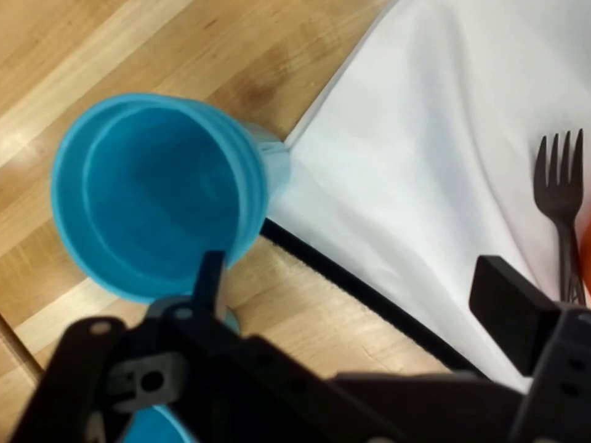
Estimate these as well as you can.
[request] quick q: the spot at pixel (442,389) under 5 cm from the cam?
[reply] No.
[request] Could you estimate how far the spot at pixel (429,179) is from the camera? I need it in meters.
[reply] 0.281
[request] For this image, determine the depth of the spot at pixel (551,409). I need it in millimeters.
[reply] 79
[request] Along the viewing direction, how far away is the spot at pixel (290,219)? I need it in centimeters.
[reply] 29.7
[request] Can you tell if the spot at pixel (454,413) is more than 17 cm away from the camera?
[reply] No.
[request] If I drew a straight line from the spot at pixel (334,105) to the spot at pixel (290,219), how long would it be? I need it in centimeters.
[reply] 7.7
